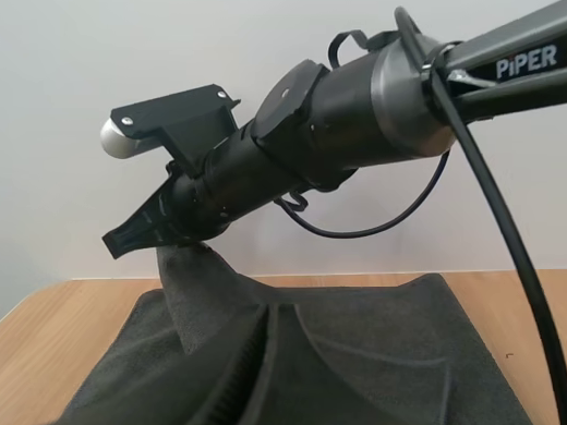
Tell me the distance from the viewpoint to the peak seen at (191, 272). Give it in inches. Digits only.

14.9

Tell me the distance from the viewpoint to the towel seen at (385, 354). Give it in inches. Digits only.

15.4

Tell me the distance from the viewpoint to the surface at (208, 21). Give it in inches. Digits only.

16.5

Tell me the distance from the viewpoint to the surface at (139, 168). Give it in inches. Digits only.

19.4

